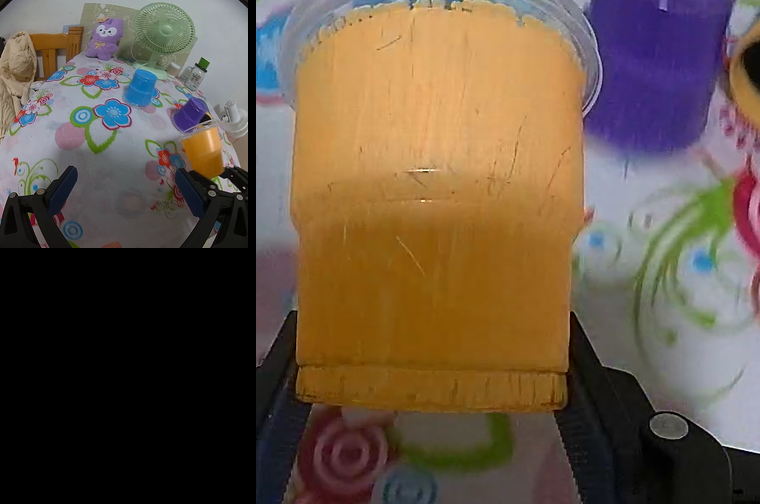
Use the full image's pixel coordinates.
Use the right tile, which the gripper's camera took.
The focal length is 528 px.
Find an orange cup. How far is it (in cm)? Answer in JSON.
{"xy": [436, 205], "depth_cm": 8.3}
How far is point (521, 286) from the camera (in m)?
0.084
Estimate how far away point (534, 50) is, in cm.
9.4
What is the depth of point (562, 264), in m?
0.090
